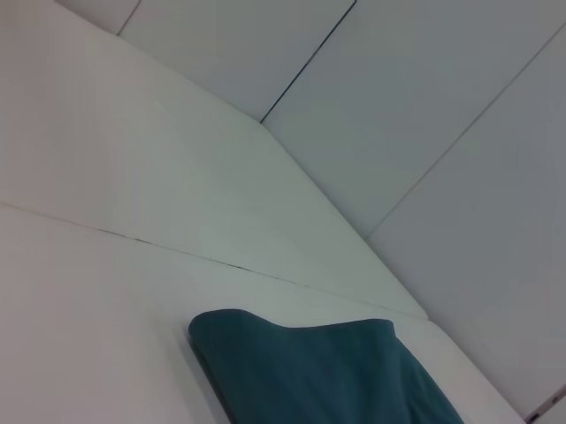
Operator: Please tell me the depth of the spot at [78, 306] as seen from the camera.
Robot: About 313 mm
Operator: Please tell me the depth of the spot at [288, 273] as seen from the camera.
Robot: About 590 mm
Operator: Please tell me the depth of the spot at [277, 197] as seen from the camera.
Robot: About 810 mm
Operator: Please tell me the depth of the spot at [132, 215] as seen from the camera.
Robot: About 447 mm
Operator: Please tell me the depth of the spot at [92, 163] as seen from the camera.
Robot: About 473 mm
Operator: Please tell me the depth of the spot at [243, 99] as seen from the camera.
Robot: About 1139 mm
